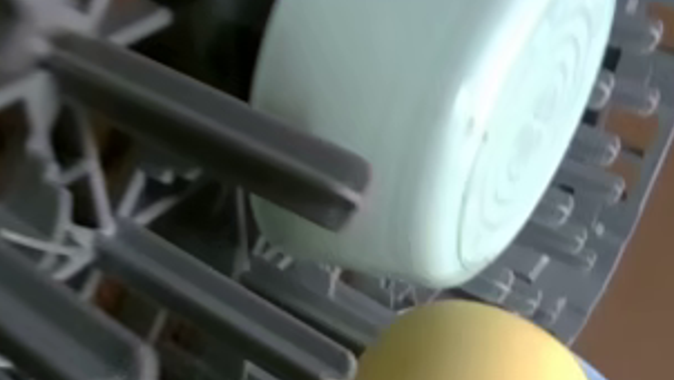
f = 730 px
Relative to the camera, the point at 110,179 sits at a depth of 19 cm.
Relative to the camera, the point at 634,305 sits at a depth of 62 cm.
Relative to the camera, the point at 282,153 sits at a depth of 13 cm.
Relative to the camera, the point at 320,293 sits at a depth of 25 cm.
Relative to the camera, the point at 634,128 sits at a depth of 43 cm.
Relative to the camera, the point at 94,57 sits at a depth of 15 cm.
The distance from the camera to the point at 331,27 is 15 cm.
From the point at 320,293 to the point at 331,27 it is 11 cm.
